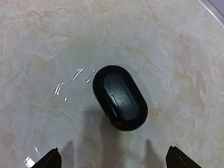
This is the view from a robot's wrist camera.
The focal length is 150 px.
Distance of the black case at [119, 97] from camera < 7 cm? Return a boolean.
False

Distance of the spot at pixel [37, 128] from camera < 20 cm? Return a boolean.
True

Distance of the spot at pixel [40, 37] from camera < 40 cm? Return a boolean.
True

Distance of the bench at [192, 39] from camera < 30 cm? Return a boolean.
True

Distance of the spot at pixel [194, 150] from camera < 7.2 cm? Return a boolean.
False

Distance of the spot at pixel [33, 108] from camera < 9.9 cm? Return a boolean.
False

